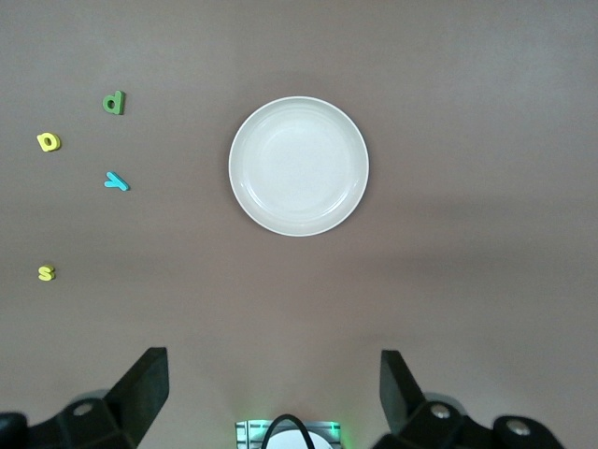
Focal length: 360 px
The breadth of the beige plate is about 19.9 cm.
